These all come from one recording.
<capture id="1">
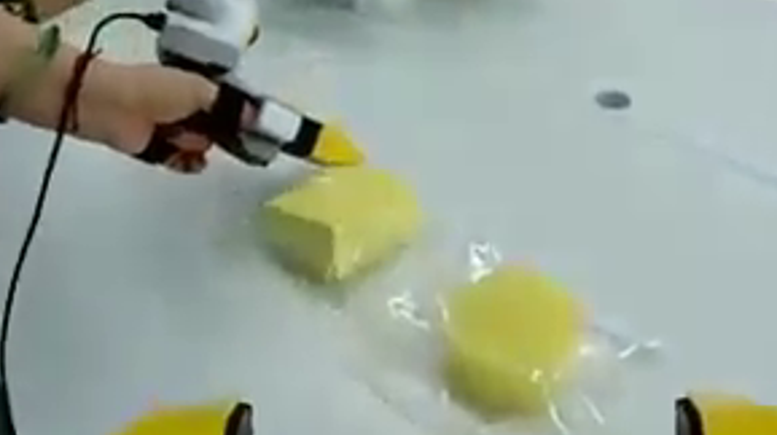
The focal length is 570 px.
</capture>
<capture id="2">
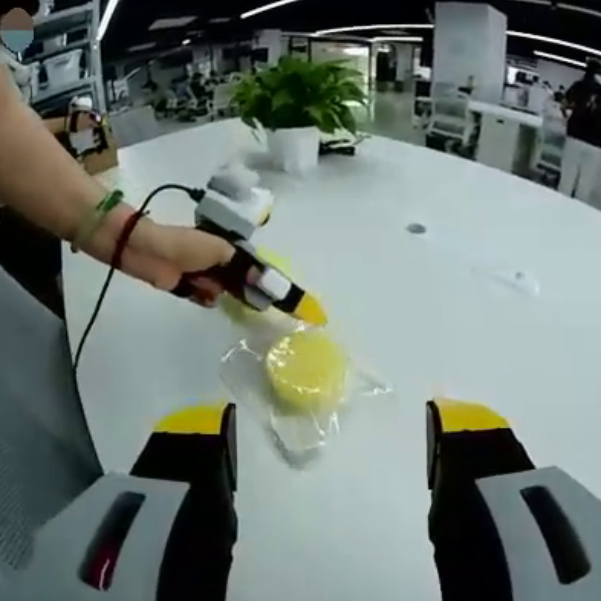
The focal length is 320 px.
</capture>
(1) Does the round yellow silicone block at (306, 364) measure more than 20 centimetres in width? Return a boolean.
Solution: False
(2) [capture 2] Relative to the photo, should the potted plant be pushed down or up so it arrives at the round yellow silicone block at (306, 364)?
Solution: Down
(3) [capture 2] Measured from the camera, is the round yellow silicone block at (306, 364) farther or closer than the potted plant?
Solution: Closer
